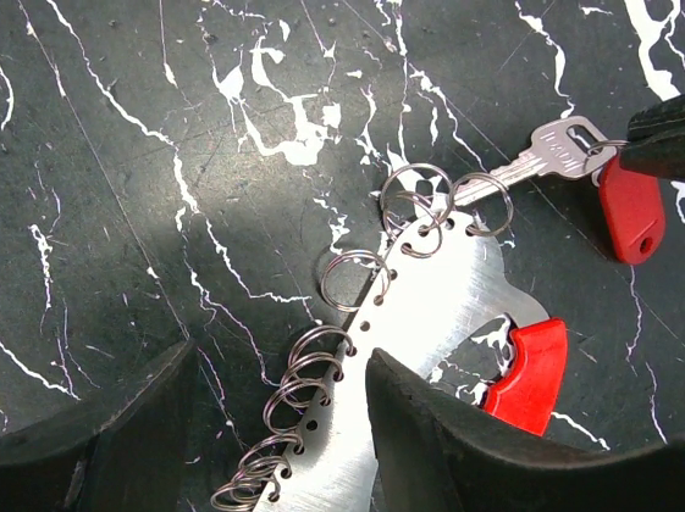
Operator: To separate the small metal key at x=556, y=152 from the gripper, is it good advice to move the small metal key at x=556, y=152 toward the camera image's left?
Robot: no
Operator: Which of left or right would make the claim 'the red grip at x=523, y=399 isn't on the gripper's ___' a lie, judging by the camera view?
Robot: right
